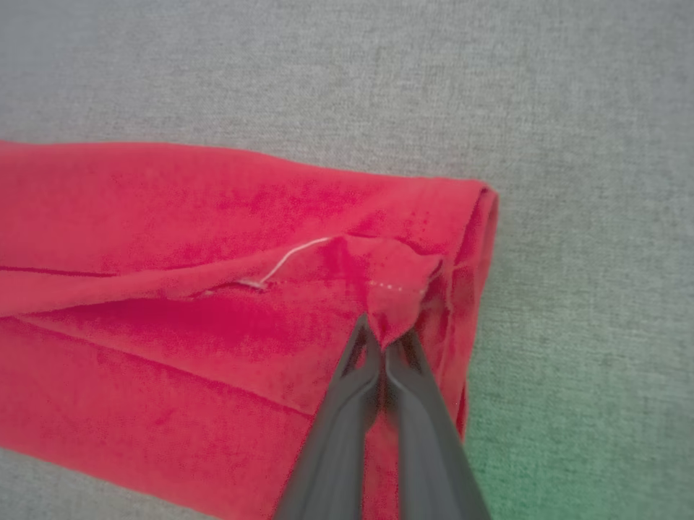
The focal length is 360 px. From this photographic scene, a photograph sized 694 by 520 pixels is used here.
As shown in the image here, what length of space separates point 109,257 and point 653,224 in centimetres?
18.8

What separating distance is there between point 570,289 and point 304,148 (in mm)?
106

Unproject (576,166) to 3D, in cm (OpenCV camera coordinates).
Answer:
(7.7, -3.2, 11.3)

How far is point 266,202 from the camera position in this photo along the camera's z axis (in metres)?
0.125

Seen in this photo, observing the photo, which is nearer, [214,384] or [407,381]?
[407,381]

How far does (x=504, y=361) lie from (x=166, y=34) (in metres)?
0.213

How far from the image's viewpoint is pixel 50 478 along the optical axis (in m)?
0.137

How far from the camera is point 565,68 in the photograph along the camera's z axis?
0.404 feet

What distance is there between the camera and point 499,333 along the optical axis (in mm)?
106

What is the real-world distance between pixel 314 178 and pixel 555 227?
3.20 inches

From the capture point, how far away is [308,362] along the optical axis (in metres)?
0.111

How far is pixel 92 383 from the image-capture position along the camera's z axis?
13.1cm

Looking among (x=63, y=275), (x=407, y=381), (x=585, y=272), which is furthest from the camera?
(x=63, y=275)

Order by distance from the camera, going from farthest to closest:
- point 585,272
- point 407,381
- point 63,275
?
point 63,275, point 585,272, point 407,381

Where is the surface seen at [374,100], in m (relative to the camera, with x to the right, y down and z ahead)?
(0.011, -0.064, 0.141)

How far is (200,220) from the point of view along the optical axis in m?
0.131

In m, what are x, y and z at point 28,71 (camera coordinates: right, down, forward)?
(-0.172, -0.102, 0.196)

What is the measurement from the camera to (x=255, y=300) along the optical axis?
119 mm

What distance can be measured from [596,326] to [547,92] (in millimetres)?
85

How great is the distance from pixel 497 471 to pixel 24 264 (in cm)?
18.9

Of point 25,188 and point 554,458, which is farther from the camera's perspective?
point 25,188

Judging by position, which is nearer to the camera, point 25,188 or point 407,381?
point 407,381

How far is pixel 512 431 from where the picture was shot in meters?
0.098
